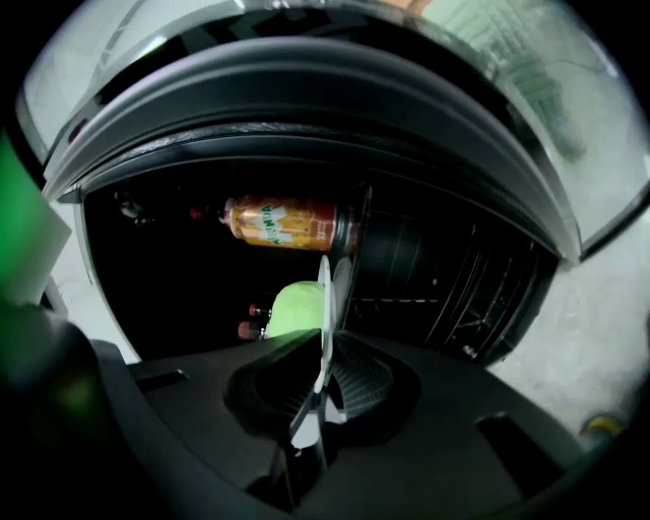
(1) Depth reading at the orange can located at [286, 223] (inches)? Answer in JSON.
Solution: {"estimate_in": 5.6}
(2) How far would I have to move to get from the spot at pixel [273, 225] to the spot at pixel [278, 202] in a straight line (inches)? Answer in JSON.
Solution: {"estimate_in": 0.9}
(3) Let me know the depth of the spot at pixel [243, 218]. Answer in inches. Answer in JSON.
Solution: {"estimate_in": 5.6}
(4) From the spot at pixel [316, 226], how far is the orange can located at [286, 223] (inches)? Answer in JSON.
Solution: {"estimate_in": 1.1}
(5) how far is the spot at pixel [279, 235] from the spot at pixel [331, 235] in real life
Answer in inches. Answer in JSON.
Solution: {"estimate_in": 2.0}
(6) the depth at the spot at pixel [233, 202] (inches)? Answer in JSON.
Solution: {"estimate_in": 5.7}
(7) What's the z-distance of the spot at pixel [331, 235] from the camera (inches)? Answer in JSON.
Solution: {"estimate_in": 5.9}
